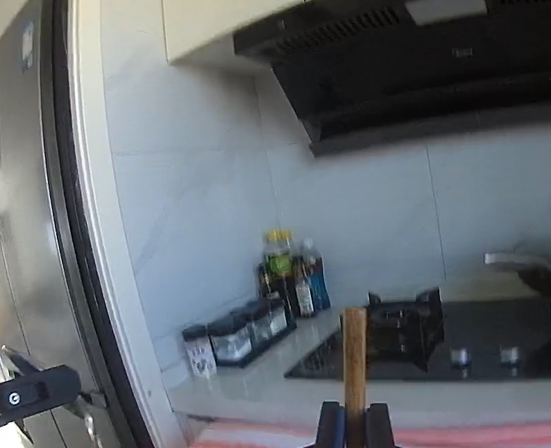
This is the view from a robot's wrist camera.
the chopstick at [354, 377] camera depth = 4.8 in
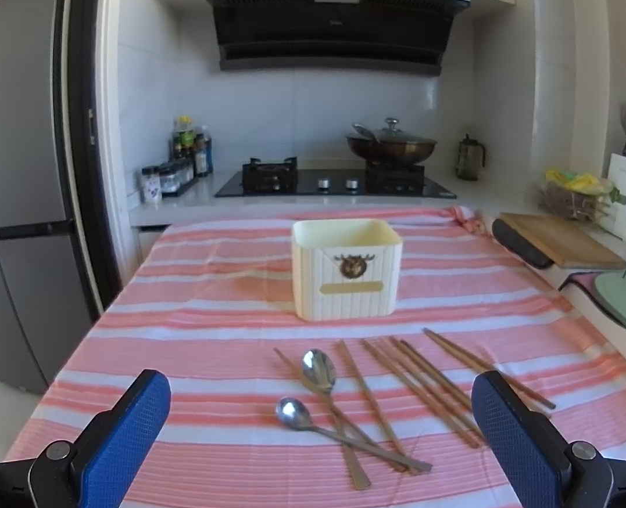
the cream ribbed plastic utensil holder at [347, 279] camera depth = 20.8 in
